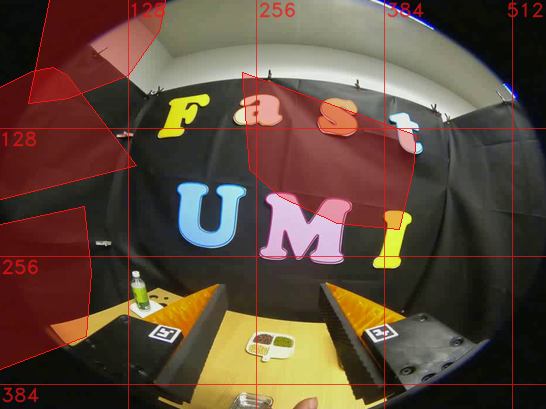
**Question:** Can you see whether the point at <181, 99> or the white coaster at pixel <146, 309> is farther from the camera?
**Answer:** point at <181, 99>

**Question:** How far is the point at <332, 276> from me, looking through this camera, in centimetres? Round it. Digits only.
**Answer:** 74

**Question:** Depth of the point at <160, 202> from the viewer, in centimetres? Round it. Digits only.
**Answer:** 83

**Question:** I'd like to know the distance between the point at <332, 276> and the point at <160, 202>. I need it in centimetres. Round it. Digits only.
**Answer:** 90

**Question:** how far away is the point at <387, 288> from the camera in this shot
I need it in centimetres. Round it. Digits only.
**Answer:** 71

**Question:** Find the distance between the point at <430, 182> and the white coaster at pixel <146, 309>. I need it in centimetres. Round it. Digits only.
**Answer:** 146

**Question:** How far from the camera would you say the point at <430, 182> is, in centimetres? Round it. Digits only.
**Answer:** 72

